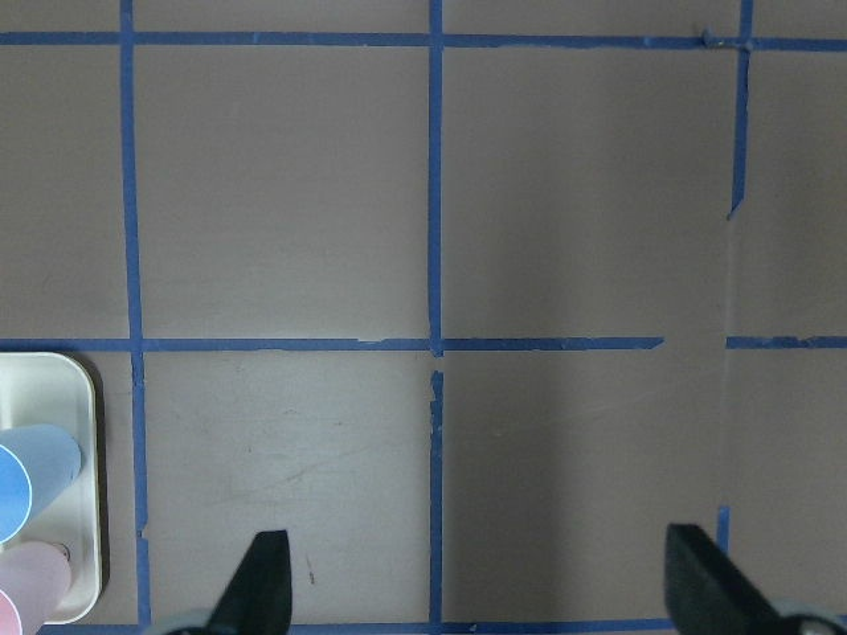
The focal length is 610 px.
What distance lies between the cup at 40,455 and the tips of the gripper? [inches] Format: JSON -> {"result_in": 15.9}
